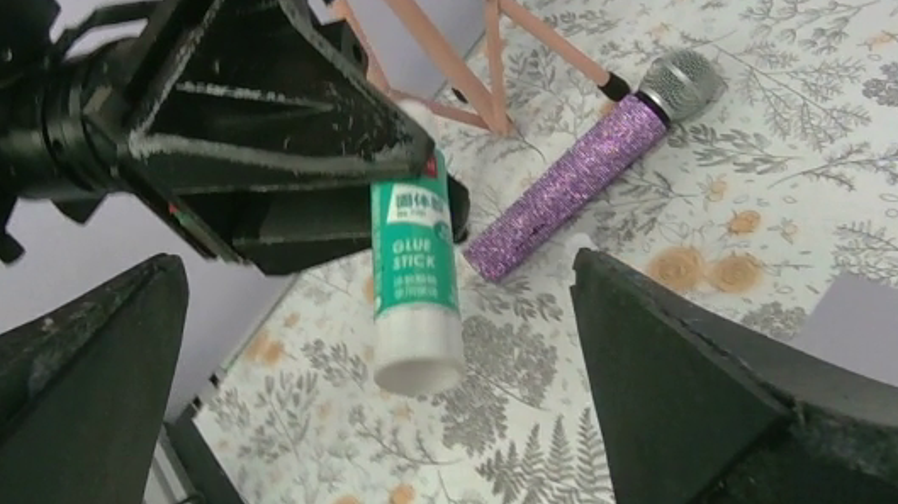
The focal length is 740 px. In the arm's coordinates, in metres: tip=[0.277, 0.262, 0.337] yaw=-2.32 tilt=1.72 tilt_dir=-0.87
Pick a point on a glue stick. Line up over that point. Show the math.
Glue stick: at (413, 274)
Going straight down, the gripper lands at: (419, 306)
Offset right in the picture: about 0.000 m
Offset up in the picture: about 0.008 m
Picture right, in the arm's axes = (cos(yaw), sin(yaw)) = (cos(-2.32), sin(-2.32)) = (-0.681, -0.732)
Picture up, in the arm's axes = (-sin(yaw), cos(yaw)) = (0.732, -0.681)
Move = offset right * picture right + offset up * picture up = 0.000 * (-0.681, -0.732) + 0.008 * (0.732, -0.681) = (0.006, -0.005) m
Goal = tip + move = (0.277, 0.262) + (0.006, -0.005) = (0.283, 0.257) m
Length of the move = sqrt(0.006^2 + (-0.005)^2) = 0.008 m
Lined up before moving (within 0.02 m)? 0.008 < 0.02, so yes
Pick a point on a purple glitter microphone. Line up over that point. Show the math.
Purple glitter microphone: at (578, 180)
Going straight down, the gripper lands at: (419, 306)
Offset right in the picture: about -0.038 m (measured in the arm's xy plane; from this camera angle, the point appears right of the landing spot)
Offset up in the picture: about 0.333 m
Picture right, in the arm's axes = (cos(yaw), sin(yaw)) = (cos(-2.32), sin(-2.32)) = (-0.681, -0.732)
Picture up, in the arm's axes = (-sin(yaw), cos(yaw)) = (0.732, -0.681)
Move = offset right * picture right + offset up * picture up = -0.038 * (-0.681, -0.732) + 0.333 * (0.732, -0.681) = (0.270, -0.199) m
Goal = tip + move = (0.277, 0.262) + (0.270, -0.199) = (0.547, 0.063) m
Length of the move = sqrt(0.270^2 + (-0.199)^2) = 0.335 m
Lined up before moving (within 0.02 m)? 0.335 >= 0.02, so no
